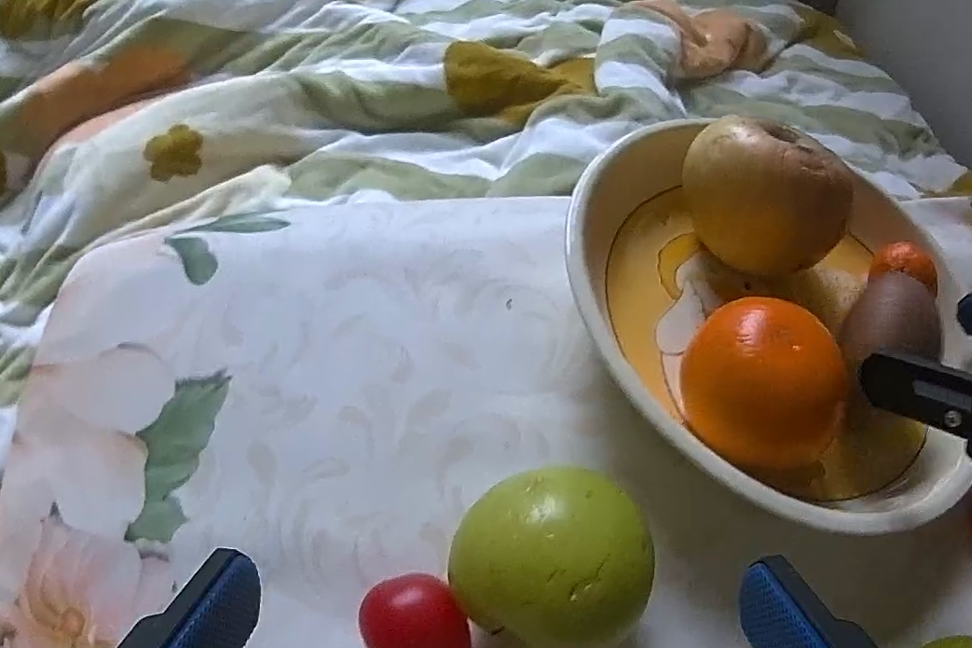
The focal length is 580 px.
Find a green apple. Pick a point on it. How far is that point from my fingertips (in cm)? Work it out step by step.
Where the fingertips would meet: at (502, 542), depth ≈ 13.1 cm
Green apple: at (550, 556), depth ≈ 12.8 cm
Forward = object depth - fingertip depth = 12.8 - 13.1 = -0.3 cm
Right of the fingertips ≈ 1.1 cm
Down from the fingertips ≈ 0.3 cm
Total distance = sqrt(forward^2 + right^2 + down^2) = sqrt((-0.3)^2 + 1.1^2 + 0.3^2) = 1.2 cm
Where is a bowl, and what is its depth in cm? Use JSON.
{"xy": [637, 169], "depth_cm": 23.3}
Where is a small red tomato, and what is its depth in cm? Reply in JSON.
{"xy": [415, 627], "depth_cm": 14.1}
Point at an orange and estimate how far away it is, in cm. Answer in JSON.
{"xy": [762, 371], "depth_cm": 15.6}
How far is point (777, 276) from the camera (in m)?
0.215
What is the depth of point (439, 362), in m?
0.208
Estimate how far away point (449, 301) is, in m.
0.221
